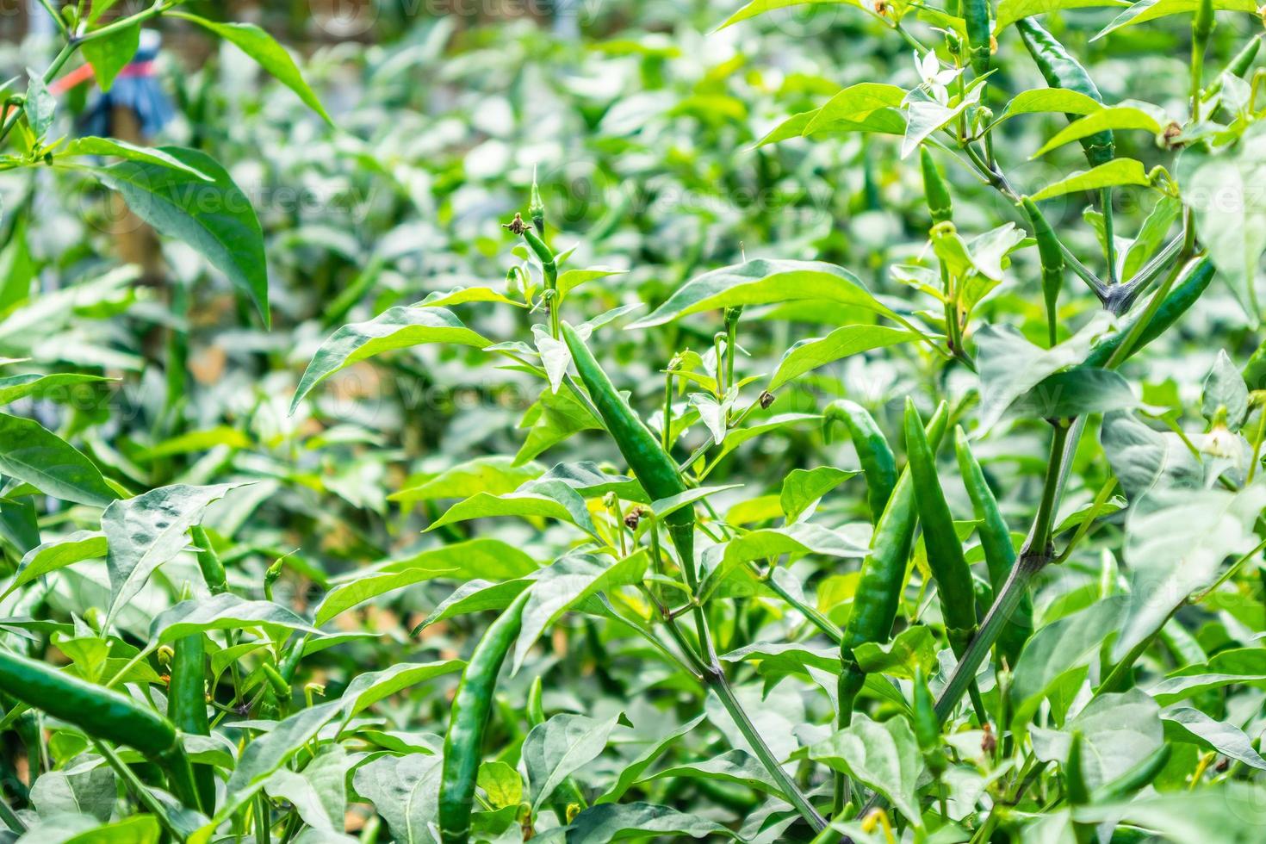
the ripening chili pepper seen at x=883, y=577 measured length: 11cm
dist the green leaf seen at x=764, y=290 to the ripening chili pepper seen at x=883, y=577: 10cm
distance camera to the ripening chili pepper seen at x=883, y=577: 57cm
